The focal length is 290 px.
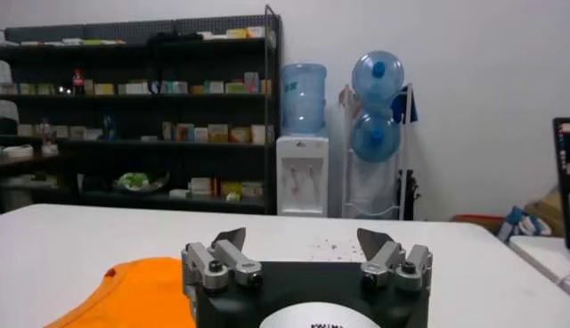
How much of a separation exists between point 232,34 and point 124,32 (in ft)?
2.934

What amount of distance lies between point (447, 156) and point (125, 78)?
232.7 centimetres

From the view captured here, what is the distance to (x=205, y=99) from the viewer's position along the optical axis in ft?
6.857

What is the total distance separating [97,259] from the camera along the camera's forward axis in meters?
0.528

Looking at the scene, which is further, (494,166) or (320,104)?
(494,166)

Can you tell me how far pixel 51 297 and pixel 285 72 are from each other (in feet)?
4.960

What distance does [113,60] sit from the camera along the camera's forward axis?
2.105 m

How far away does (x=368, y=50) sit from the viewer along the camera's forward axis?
1867 millimetres

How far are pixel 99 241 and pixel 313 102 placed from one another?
132.8 cm

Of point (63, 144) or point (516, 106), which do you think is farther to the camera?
point (63, 144)

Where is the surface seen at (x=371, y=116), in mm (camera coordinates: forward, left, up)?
(1678, -481, 281)

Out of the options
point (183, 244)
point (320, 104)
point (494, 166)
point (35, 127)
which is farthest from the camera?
point (35, 127)

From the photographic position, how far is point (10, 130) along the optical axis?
2219 millimetres

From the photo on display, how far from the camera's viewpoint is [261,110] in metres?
2.058

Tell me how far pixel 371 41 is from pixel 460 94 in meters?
0.648

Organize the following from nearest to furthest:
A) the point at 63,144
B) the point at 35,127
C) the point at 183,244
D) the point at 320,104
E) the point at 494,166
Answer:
the point at 183,244, the point at 320,104, the point at 494,166, the point at 63,144, the point at 35,127

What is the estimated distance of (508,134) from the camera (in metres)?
1.824

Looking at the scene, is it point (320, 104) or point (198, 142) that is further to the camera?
point (198, 142)

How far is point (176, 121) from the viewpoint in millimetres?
2169

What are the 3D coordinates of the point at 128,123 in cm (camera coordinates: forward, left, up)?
(222.7, 122.6, 32.0)

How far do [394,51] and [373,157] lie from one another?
745 millimetres

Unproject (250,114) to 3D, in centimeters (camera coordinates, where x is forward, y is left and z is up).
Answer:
(207.6, 26.8, 36.0)

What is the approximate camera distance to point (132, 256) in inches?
21.32
